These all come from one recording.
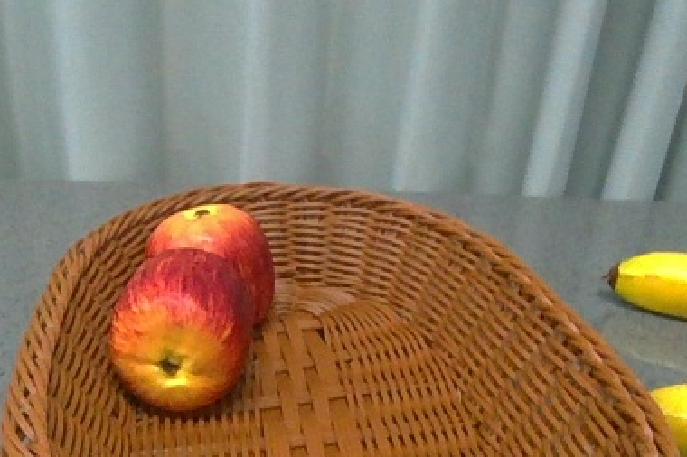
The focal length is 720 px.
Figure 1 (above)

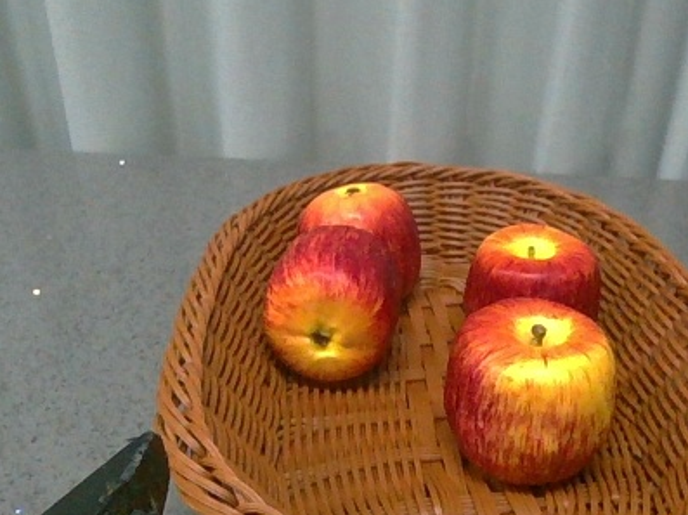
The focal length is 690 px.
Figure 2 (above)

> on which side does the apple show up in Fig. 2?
right
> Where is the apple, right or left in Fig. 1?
left
